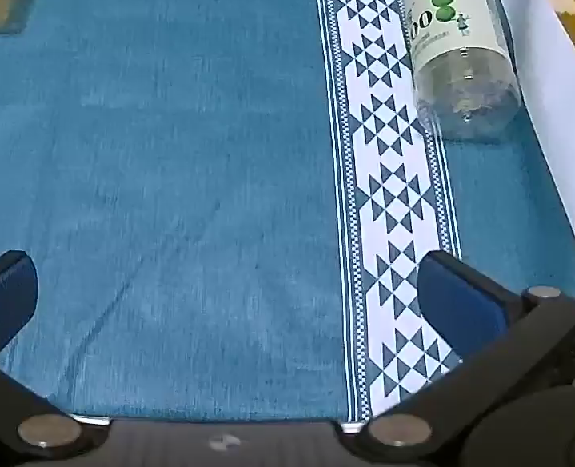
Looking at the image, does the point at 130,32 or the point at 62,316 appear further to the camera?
the point at 130,32

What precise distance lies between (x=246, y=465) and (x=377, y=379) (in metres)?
0.257

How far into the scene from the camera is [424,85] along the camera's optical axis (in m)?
0.341

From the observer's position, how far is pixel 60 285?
30.3 cm

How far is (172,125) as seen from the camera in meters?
0.348

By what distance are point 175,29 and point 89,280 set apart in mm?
179

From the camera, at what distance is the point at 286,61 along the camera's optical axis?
0.374 m

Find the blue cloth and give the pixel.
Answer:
(181, 137)

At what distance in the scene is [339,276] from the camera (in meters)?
0.323

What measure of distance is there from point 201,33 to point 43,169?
0.454ft

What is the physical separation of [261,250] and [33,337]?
5.14 inches

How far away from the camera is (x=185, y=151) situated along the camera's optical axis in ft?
1.125

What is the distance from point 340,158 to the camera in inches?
13.80

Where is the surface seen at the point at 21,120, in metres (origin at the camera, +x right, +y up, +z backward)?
(-0.164, 0.066, -0.338)

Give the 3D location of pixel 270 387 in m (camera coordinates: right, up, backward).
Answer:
(-0.007, -0.078, -0.296)

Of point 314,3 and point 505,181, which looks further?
point 314,3

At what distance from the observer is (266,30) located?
382 millimetres

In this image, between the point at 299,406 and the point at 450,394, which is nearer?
the point at 450,394
